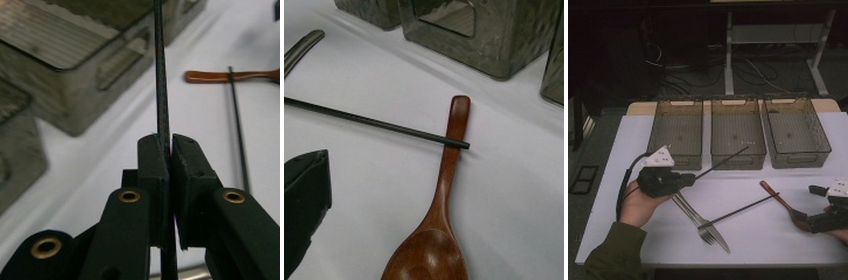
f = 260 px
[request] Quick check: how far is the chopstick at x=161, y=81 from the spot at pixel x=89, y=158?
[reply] 11.0 centimetres
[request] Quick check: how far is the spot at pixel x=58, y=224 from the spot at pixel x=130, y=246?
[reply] 15.3 centimetres
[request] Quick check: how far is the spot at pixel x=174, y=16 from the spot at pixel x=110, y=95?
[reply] 14.2 centimetres
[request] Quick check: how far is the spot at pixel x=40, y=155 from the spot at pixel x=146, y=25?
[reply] 15.3 centimetres
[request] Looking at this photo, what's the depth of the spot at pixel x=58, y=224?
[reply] 18.9 centimetres
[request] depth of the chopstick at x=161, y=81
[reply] 14.5 centimetres
